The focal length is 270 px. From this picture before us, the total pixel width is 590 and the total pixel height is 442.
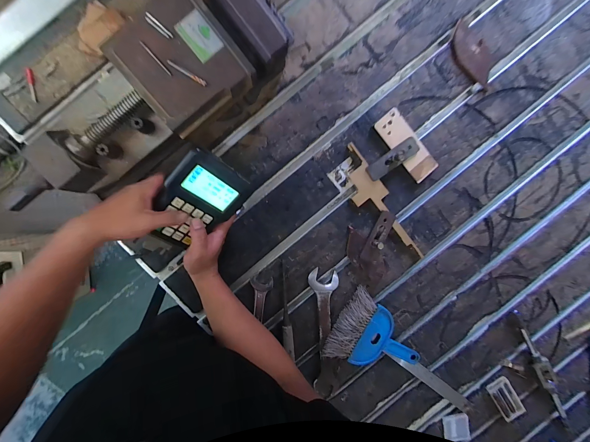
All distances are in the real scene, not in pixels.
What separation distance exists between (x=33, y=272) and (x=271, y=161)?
33.4 cm

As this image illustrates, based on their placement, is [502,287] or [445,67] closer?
[445,67]

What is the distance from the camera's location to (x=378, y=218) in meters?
0.489

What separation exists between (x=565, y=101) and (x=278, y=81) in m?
0.526

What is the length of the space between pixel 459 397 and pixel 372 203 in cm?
46.6

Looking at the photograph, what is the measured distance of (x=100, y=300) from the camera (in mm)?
1179

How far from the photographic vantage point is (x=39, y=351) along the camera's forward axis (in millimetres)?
285

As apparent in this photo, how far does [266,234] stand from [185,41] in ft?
0.980

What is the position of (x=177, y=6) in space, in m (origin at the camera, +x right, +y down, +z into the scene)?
(-0.141, -0.259, 0.325)

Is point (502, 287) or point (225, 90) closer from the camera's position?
point (225, 90)

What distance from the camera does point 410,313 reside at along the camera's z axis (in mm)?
532

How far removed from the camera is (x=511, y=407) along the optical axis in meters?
0.577

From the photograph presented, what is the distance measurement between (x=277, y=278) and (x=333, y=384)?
0.244 metres

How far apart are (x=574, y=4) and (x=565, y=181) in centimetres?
31.1

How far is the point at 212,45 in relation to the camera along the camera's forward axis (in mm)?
337

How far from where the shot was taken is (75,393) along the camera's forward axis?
415mm

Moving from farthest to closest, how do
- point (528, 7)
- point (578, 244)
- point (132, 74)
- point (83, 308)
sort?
point (83, 308) → point (578, 244) → point (528, 7) → point (132, 74)

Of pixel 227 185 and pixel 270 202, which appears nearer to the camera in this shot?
pixel 227 185

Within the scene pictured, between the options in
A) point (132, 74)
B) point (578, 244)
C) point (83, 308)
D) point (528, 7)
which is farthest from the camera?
point (83, 308)

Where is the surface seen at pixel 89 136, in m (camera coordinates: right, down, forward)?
(-0.267, -0.109, 0.349)

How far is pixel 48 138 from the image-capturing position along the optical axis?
1.100ft

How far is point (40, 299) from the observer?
0.277 m

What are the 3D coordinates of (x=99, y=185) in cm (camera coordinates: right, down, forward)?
(-27.6, -5.1, 38.1)
